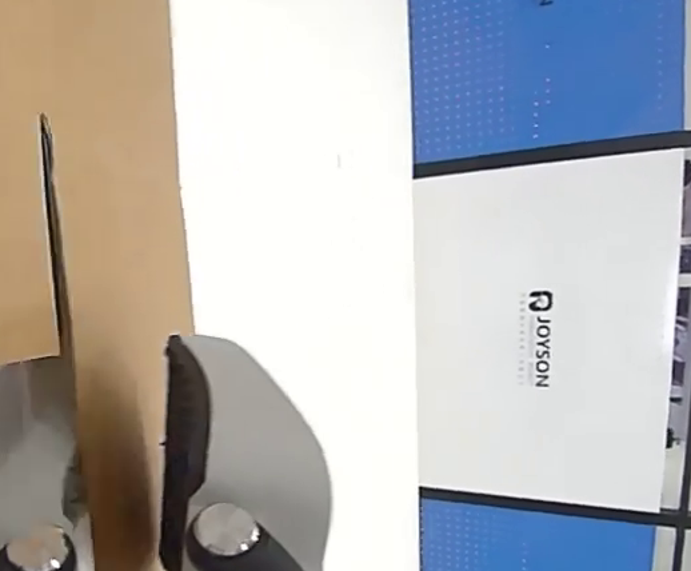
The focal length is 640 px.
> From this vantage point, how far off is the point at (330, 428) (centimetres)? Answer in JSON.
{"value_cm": 29.1}
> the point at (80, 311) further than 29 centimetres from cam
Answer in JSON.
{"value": false}
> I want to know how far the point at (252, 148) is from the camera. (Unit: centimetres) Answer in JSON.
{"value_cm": 22.9}
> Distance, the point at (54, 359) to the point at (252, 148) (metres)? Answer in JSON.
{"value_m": 0.122}
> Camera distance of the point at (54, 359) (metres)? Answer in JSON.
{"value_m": 0.128}
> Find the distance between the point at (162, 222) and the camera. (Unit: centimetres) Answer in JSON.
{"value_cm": 16.3}
